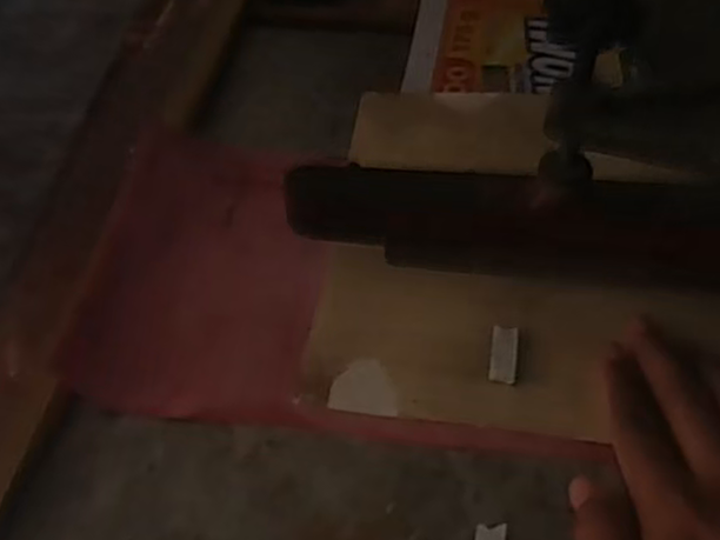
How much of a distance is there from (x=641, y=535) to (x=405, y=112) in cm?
29.0

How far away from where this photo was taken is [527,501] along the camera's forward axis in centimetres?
35.1

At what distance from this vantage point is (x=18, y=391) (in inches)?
15.14

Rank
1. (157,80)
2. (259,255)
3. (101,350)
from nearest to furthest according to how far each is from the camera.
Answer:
(101,350) → (259,255) → (157,80)

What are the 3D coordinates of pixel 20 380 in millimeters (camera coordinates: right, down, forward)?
(-160, 51, 387)

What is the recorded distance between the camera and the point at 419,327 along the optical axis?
0.405 meters

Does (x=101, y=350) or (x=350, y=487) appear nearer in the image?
(x=350, y=487)

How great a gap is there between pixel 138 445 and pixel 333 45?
31.2 cm

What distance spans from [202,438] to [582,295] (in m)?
0.194

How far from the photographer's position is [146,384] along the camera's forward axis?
0.394 m

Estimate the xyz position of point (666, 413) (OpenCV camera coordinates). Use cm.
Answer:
(12.8, 6.0, 35.3)

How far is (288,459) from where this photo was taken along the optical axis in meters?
0.371

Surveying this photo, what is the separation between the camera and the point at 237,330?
0.414 metres

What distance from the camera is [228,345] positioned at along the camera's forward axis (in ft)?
1.340

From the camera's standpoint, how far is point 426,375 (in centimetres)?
39.0

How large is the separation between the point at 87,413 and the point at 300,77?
0.877 feet

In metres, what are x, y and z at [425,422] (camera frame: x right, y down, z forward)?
(0.029, 0.069, 0.378)

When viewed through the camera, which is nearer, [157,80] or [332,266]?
[332,266]

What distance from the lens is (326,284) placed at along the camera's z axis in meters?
0.426

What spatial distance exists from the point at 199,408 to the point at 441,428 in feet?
0.371

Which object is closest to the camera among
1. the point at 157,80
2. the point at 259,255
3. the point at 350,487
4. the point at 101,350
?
the point at 350,487

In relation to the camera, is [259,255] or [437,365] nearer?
[437,365]

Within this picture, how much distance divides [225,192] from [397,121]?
0.385ft
